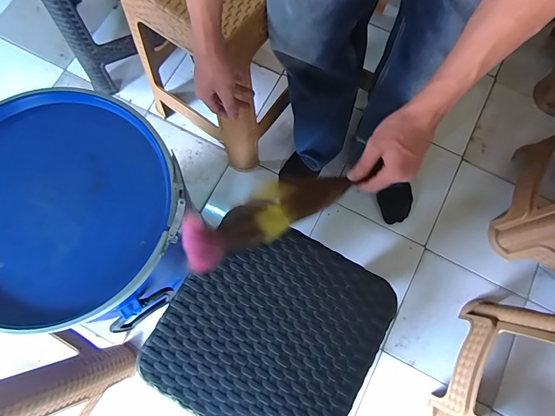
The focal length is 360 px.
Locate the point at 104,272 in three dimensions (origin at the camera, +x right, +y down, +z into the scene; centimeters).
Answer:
(-24.9, 9.3, 52.2)

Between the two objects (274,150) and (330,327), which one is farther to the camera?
(274,150)

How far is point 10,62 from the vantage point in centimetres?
110.2

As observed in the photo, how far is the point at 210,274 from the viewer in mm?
509

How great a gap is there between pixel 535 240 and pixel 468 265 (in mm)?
177

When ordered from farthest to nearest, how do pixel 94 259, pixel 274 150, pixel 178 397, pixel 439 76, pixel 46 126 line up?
pixel 274 150
pixel 46 126
pixel 94 259
pixel 178 397
pixel 439 76

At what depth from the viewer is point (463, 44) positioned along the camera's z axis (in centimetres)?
38.9

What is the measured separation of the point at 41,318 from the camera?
48.2cm

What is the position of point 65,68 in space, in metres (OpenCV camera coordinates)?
(-0.644, -0.424, 1.102)

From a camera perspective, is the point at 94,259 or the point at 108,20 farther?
the point at 108,20

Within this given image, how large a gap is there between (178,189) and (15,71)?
36.54 inches

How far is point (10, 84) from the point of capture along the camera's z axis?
1087mm

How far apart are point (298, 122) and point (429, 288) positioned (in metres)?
0.56

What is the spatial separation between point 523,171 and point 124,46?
3.659ft

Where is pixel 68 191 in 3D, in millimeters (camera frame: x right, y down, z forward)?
(-329, -26, 569)

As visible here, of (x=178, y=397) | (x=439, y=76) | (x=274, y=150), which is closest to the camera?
(x=439, y=76)

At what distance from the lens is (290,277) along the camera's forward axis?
0.51 metres

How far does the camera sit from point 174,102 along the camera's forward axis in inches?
36.50

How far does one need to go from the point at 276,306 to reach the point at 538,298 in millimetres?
976

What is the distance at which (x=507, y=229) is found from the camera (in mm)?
950

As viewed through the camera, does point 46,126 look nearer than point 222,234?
No

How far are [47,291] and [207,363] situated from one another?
245 millimetres

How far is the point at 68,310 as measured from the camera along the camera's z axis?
19.38 inches
